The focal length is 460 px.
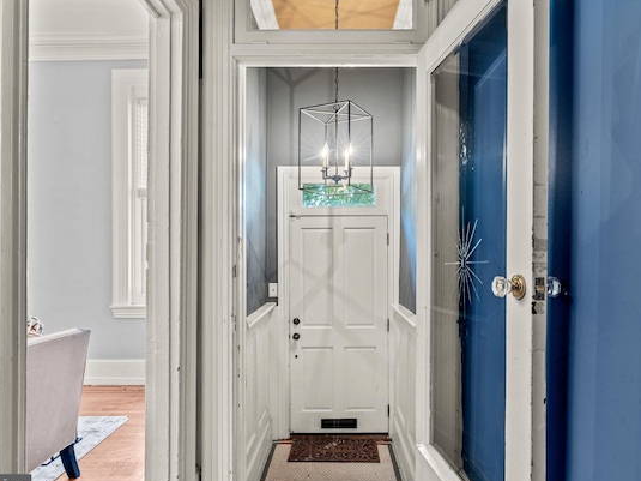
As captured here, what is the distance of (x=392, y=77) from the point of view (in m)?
3.65

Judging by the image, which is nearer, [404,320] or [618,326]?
[618,326]

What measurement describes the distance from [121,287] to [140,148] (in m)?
1.24

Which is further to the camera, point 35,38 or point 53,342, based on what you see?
point 35,38

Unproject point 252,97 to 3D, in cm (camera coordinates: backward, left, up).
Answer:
(-303, 45, 94)

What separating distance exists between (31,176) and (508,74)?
416 cm

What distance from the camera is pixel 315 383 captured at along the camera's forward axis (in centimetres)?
374

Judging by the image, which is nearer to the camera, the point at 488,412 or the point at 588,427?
the point at 588,427

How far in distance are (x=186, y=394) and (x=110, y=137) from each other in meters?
3.06

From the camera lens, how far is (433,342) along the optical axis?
1.75 metres

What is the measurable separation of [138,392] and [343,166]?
100 inches

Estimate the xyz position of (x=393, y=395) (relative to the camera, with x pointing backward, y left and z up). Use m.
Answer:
(-3.67, -0.59, -1.25)

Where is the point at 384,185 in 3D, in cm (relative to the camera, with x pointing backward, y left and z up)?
(-369, -52, 45)

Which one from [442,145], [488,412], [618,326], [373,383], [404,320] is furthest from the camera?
[373,383]

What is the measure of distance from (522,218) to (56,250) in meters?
4.11

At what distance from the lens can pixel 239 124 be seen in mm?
1952

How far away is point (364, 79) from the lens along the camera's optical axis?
3.65 m

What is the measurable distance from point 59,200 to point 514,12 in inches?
160

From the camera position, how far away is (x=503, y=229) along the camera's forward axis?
132 cm

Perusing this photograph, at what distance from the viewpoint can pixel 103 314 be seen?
13.4ft

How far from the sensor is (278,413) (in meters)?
3.64

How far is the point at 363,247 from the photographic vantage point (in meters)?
3.73

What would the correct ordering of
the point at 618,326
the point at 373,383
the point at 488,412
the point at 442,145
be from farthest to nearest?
the point at 373,383 → the point at 442,145 → the point at 488,412 → the point at 618,326
